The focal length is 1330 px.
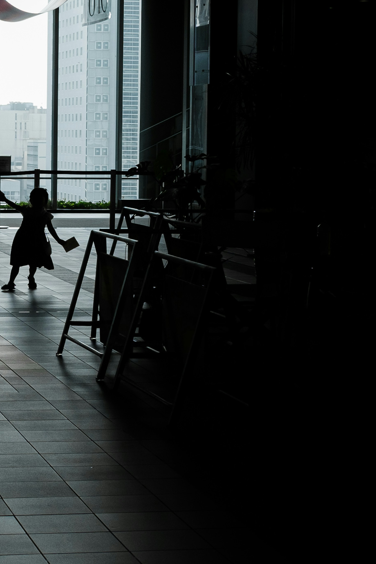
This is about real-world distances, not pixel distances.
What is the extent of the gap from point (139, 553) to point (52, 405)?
2.69 metres

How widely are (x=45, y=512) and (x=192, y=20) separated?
15.4 m

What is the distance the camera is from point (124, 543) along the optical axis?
465 centimetres

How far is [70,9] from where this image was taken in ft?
82.2

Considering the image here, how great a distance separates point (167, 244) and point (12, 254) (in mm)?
4446

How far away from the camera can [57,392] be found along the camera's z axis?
7552 mm

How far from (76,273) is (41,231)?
1907 mm

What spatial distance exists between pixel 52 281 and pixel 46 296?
1444 mm

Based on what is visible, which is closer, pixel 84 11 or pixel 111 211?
pixel 111 211

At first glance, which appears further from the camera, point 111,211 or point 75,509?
point 111,211

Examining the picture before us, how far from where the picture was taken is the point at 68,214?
2431 centimetres

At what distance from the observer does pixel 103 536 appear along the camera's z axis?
4732 millimetres

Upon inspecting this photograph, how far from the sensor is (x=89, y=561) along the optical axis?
14.5 ft

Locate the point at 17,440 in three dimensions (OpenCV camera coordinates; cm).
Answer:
(-80, 75, 629)

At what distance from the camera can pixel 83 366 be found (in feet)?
27.8

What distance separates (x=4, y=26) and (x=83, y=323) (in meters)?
16.5

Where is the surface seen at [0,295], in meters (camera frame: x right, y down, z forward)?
(-1.72, 0.12, 12.27)

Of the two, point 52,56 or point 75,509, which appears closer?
point 75,509

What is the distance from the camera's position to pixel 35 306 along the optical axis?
1152 centimetres

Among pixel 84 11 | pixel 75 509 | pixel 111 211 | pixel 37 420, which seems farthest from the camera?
pixel 84 11

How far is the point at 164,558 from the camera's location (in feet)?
14.7

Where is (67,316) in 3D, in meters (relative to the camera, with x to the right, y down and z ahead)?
(-0.85, 0.24, 9.44)

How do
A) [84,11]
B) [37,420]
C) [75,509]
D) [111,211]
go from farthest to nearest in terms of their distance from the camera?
[84,11], [111,211], [37,420], [75,509]
